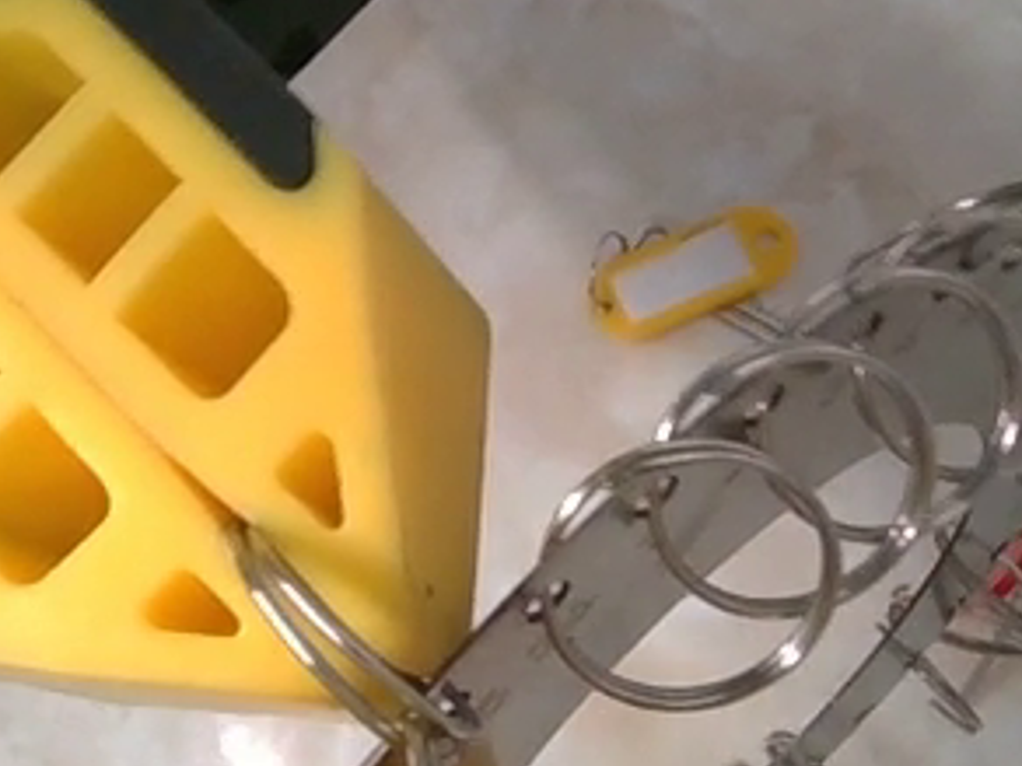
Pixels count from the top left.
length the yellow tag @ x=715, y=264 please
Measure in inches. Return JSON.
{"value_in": 1.9}

